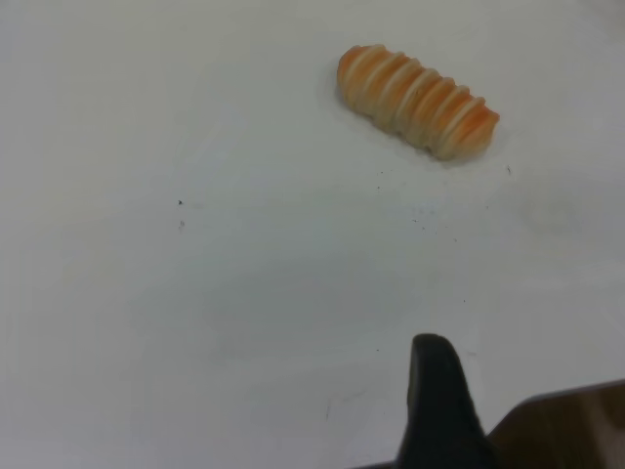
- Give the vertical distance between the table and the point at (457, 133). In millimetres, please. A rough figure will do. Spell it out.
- thirty-eight millimetres
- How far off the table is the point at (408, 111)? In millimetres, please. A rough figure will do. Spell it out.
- thirty-five millimetres
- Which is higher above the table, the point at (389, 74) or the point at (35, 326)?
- the point at (389, 74)
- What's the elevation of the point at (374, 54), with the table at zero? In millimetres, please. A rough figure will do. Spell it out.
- thirty-seven millimetres
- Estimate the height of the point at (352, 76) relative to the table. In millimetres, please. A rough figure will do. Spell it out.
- thirty-three millimetres
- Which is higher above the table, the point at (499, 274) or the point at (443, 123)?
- the point at (443, 123)
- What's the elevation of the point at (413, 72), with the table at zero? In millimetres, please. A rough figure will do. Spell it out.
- forty millimetres
